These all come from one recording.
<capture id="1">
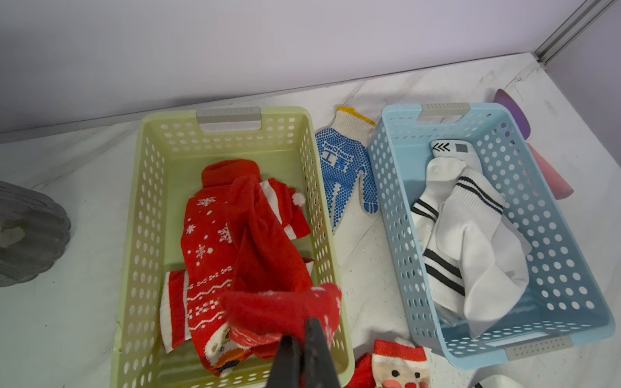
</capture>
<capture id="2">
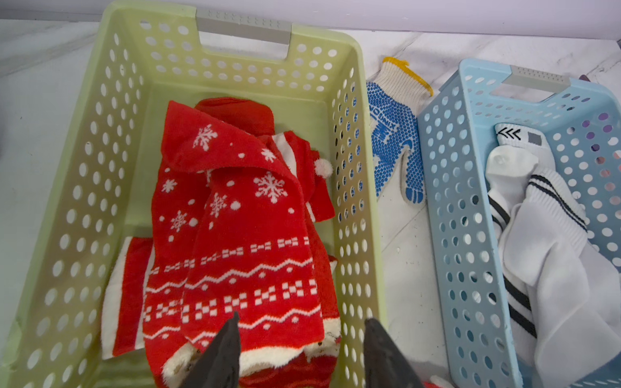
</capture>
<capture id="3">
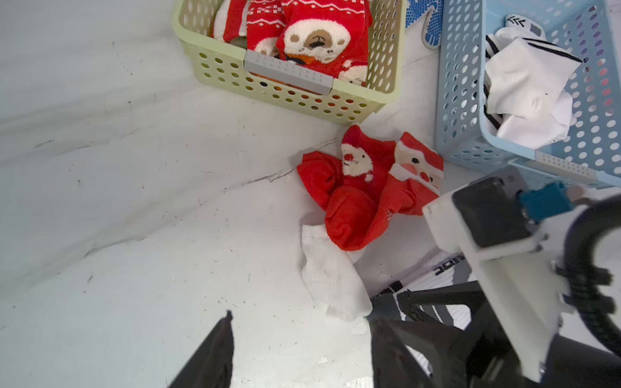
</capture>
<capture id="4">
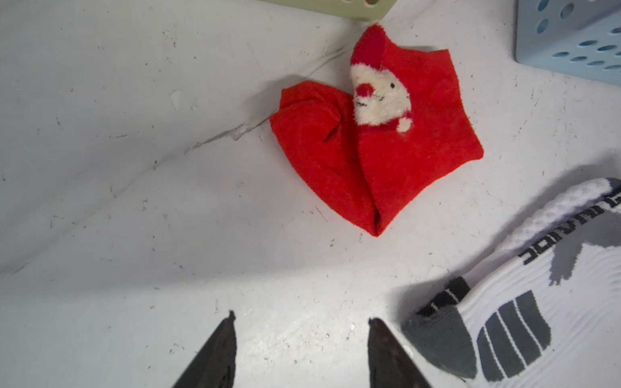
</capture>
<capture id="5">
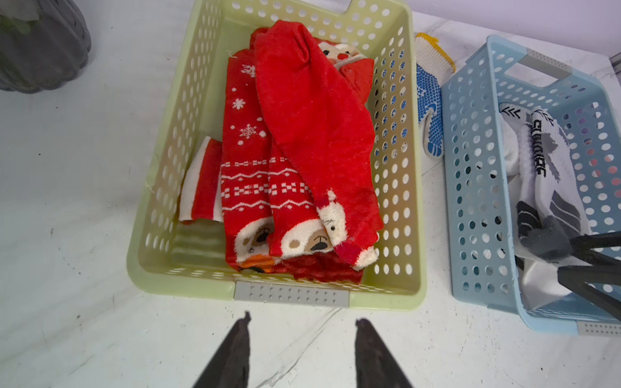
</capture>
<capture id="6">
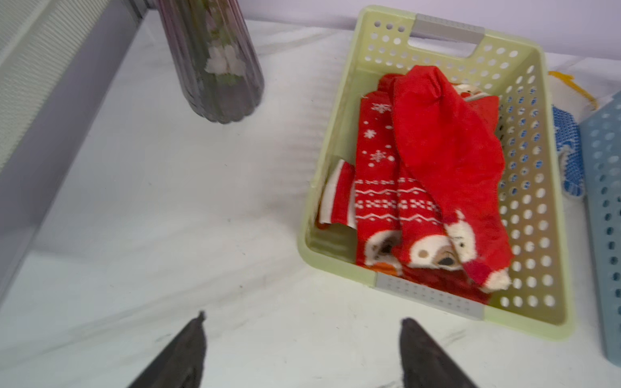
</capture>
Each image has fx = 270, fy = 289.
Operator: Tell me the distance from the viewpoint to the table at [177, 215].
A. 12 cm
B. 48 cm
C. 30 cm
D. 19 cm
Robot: C
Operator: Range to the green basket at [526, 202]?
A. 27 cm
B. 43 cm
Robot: A
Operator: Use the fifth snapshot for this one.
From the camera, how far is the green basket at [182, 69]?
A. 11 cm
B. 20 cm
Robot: B
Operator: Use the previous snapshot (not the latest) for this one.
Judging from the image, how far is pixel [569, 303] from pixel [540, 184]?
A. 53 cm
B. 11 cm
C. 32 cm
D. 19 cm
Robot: D
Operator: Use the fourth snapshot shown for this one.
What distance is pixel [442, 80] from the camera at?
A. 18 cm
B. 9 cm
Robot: A
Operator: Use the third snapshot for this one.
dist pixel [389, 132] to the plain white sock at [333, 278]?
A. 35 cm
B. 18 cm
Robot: B
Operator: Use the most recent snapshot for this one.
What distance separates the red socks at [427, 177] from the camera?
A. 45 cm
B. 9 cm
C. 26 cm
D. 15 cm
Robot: C
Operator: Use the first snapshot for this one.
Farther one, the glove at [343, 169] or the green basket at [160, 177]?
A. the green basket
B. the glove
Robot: B
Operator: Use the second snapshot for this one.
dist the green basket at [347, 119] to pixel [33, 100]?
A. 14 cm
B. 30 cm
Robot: B
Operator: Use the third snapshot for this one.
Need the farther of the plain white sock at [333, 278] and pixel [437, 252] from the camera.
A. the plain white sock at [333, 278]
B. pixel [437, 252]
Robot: B
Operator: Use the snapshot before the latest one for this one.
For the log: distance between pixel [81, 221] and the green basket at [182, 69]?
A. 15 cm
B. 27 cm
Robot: A
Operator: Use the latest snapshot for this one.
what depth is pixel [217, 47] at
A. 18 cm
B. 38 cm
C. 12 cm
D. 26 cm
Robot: D
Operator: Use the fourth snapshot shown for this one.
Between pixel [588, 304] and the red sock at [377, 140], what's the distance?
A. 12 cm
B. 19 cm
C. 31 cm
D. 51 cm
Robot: B
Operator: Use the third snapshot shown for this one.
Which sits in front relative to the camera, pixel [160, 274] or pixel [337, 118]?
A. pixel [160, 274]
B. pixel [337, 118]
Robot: A
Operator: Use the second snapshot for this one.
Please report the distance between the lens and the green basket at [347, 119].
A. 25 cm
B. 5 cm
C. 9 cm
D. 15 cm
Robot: A
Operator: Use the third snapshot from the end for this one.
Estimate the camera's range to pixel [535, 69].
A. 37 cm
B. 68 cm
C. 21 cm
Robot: C
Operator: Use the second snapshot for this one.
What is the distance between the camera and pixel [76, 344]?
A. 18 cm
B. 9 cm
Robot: A
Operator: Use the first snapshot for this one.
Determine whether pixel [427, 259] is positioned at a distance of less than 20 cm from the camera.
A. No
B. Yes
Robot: A
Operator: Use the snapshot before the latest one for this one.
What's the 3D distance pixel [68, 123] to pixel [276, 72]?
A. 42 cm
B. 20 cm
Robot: B
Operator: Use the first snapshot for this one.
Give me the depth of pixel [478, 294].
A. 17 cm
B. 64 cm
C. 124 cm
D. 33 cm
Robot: D
